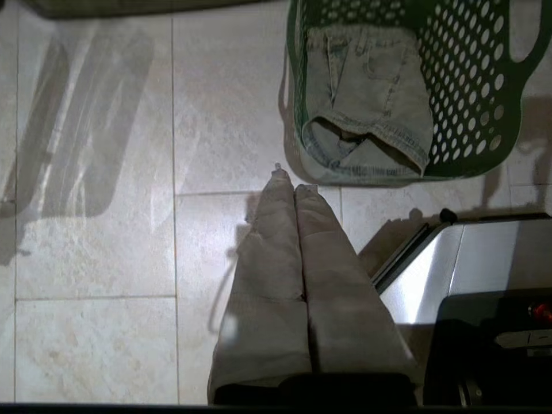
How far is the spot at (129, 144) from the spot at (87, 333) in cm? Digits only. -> 37.4
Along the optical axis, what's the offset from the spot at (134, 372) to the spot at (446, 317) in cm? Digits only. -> -21.6
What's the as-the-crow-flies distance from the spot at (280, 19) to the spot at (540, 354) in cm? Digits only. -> 69.5
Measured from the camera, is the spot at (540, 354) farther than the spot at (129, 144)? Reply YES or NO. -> NO
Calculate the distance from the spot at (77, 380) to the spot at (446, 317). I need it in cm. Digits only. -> 65.8
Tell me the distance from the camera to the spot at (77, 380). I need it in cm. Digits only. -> 68.4
